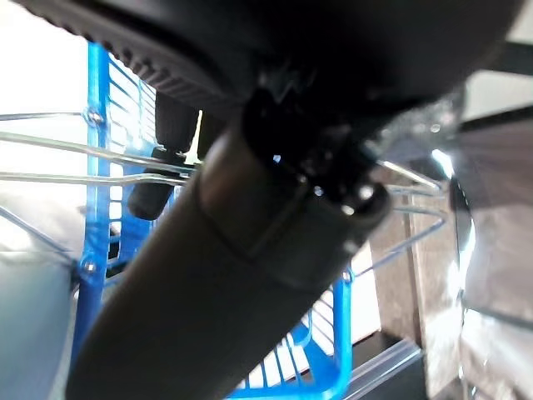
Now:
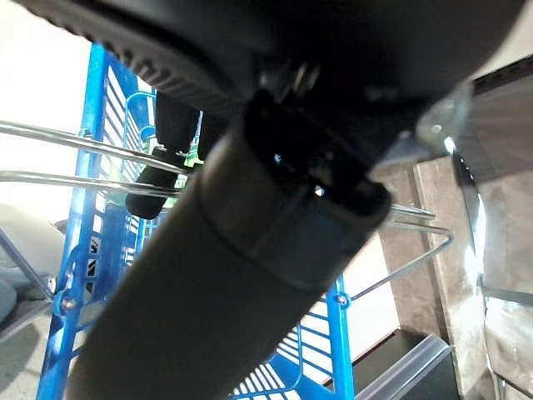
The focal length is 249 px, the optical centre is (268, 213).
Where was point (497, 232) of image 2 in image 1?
[483, 253]
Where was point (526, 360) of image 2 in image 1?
[495, 372]
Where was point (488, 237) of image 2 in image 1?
[474, 256]
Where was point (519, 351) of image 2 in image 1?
[489, 363]
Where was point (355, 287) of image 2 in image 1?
hidden
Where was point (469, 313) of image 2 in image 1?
[444, 324]
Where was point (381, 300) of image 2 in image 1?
[368, 300]
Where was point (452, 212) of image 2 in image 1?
[441, 231]
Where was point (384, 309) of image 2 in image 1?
[368, 311]
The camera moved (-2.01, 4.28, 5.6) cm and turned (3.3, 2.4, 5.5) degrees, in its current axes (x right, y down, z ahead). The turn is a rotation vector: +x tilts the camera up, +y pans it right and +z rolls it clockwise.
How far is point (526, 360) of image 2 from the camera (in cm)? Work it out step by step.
Same point in image 1: (495, 372)
Lens distortion: too large to triangulate
Depth by eye ≈ 58.1 cm
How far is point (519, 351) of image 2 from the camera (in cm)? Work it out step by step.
Same point in image 1: (489, 363)
Lens distortion: too large to triangulate
Depth by eye ≈ 59.2 cm
